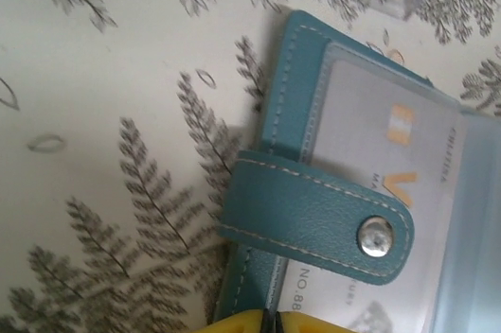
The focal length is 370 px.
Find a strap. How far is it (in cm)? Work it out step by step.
Pixel: (289, 210)
Edge pixels: (228, 189), (410, 247)
Span in the image = √((410 − 228)² + (247 − 189)²) = 191 px
Actual span ≈ 4.7 cm
Depth = focal length × actual span / span in the image = 370 × 4.7 / 191 = 9.1 cm
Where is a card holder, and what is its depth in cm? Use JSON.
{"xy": [466, 289], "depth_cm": 12.2}
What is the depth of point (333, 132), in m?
0.100
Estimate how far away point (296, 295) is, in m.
0.095
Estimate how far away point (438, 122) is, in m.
0.115
